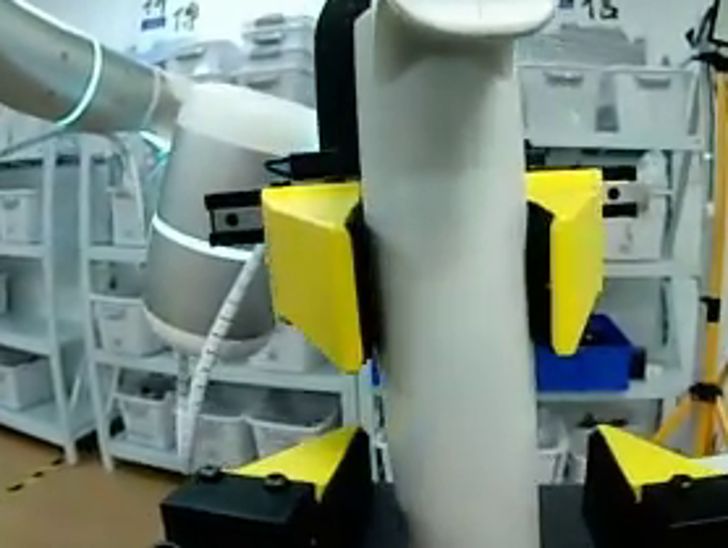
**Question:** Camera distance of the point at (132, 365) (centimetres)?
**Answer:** 206.8

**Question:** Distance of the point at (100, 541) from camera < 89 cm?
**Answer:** No

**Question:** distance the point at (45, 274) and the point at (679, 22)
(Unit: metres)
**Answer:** 2.975

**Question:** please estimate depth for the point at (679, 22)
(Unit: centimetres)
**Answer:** 195.8

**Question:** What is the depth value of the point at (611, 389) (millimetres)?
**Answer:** 1611

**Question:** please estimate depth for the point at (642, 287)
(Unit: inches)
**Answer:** 82.6

